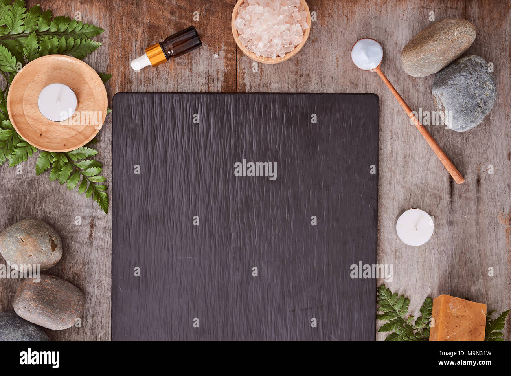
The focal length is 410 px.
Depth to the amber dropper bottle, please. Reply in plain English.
The amber dropper bottle lies at roughly 401 millimeters from the camera.

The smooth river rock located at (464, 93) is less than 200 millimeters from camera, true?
No

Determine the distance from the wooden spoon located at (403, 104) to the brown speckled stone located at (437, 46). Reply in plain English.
The direct distance between the wooden spoon located at (403, 104) and the brown speckled stone located at (437, 46) works out to 60 millimeters.

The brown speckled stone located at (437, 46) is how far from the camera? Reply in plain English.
The brown speckled stone located at (437, 46) appears at a camera distance of 390 millimeters.

